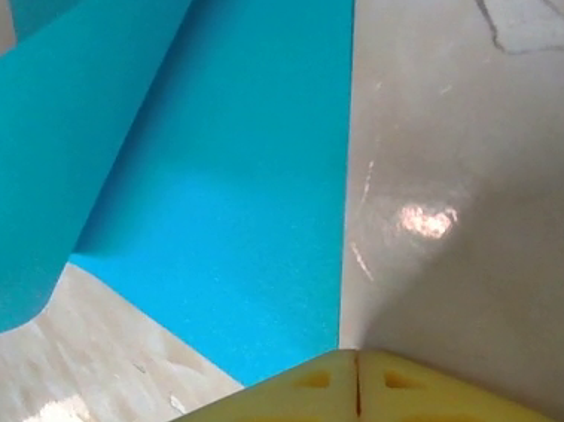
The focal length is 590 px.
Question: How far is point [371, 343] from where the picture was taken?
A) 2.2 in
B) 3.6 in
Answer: B

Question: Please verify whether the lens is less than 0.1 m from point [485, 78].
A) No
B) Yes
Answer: B

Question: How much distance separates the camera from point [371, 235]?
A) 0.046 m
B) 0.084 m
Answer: B

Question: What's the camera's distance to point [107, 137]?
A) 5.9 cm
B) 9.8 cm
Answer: B

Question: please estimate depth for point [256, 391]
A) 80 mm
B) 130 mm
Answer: A

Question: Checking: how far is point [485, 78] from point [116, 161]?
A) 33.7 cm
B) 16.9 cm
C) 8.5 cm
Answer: C

